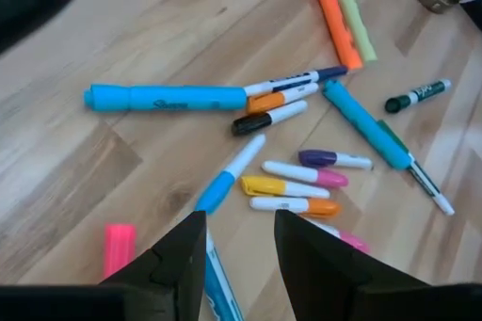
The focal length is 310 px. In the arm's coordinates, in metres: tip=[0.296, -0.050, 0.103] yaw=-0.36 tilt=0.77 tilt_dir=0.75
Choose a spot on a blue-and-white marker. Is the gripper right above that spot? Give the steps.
Blue-and-white marker: pixel (222, 294)
Going straight down, the gripper lands at: (165, 248)
Error right in the picture ≈ 0.037 m
Error up in the picture ≈ -0.029 m
Picture right, in the arm's axes = (cos(yaw), sin(yaw)) = (cos(-0.36), sin(-0.36)) = (0.936, -0.352)
Picture up, in the arm's axes = (-sin(yaw), cos(yaw)) = (0.352, 0.936)
Move = error right × picture right + error up × picture up = 0.037 × (0.936, -0.352) + (-0.029) × (0.352, 0.936) = (0.024, -0.040) m
Target = tip + move = (0.296, -0.050) + (0.024, -0.040) = (0.320, -0.090) m
Distance to move = √(0.024² + (-0.040)²) = 0.047 m
Lined up (within 0.02 m)? 0.047 ≥ 0.02, so no
